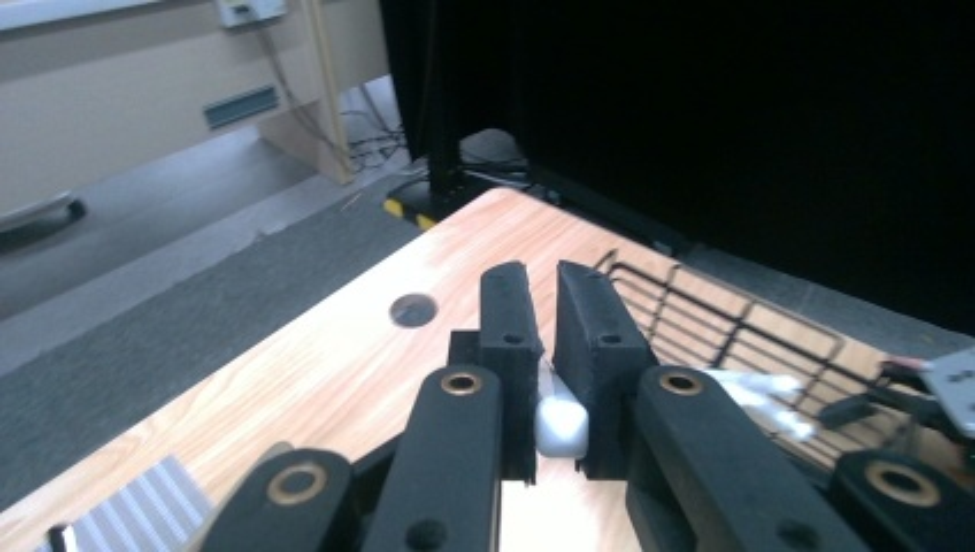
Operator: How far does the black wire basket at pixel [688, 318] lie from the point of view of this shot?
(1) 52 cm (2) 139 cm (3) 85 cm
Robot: (1) 52 cm
